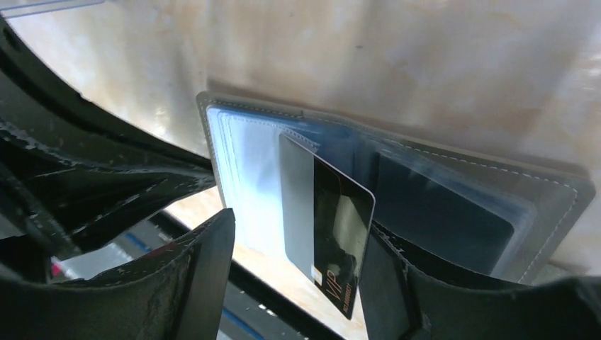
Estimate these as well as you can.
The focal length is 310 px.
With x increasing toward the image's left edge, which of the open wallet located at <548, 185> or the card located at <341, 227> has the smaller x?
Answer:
The open wallet
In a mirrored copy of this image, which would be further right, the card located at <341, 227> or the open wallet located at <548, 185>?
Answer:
The card
